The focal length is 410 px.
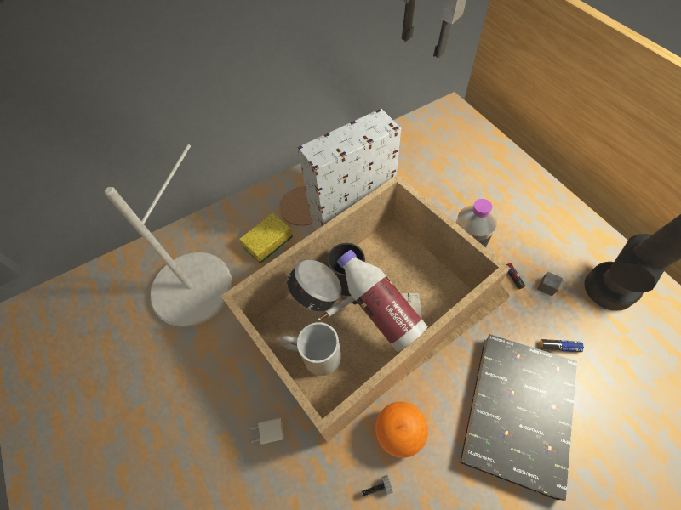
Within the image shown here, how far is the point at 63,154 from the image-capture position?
190.0 cm

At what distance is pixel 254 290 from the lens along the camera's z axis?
2.216 ft

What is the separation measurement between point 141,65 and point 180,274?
6.593 ft

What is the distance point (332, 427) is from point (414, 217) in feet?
1.316

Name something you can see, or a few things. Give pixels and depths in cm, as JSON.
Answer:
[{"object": "battery", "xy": [515, 277], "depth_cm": 75.2}, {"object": "bottle", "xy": [381, 302], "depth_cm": 60.1}, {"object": "mug", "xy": [317, 348], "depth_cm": 70.8}, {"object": "charger", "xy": [269, 431], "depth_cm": 63.8}]

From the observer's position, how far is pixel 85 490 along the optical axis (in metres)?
0.622

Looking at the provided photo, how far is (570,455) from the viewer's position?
61.3cm

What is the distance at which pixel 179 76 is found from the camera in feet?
7.068

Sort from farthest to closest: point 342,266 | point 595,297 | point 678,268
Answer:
point 678,268
point 595,297
point 342,266

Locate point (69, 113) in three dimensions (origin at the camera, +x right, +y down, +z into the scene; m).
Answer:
(-1.366, -0.714, 2.046)

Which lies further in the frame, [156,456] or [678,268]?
[678,268]

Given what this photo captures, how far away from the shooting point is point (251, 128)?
192.3 cm

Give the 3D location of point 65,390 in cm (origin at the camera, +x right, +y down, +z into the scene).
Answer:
(-47.6, 23.5, 70.1)

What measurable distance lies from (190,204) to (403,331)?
137.0 centimetres

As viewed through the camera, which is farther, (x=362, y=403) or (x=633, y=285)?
(x=633, y=285)

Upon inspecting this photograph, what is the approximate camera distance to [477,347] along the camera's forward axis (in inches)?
27.69

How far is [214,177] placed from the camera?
5.839ft

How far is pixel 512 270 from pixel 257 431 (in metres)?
0.531
